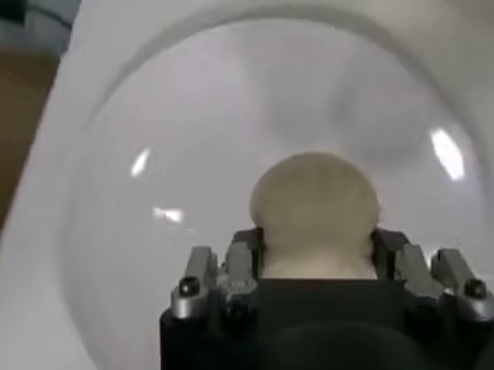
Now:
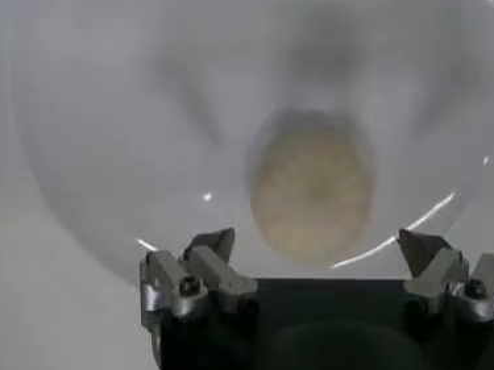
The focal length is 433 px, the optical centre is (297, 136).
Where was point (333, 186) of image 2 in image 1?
hidden
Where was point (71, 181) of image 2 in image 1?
[85, 271]
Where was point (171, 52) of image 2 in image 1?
[204, 185]
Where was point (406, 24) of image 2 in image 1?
[406, 221]
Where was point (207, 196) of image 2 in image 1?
hidden
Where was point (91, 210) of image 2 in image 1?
[93, 300]
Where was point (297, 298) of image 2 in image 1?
on the gripper
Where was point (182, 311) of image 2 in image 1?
on the gripper
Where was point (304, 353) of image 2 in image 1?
on the gripper
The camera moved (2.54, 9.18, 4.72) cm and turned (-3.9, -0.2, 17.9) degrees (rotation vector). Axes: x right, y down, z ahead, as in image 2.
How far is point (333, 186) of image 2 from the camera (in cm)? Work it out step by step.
In image 1: hidden, so can't triangulate
Estimated depth ≈ 30.0 cm
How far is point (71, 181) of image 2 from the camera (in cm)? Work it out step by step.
In image 1: (85, 271)
Lens distortion: small
Corrected for the turn = (85, 271) rotated by (3.9, 0.2, -17.9) degrees = (138, 296)
Parallax in y = 296 - 181 = 115 px
Pixels from centre = 296 - 136 = 160 px
Depth = (focal length × move down - pixels from centre × move ahead) / parallax = (433 × 9.18 - 160 × 4.72) / 115 = (3974.94 - 755.2) / 115 = 3219.74 / 115 = 28.0 cm
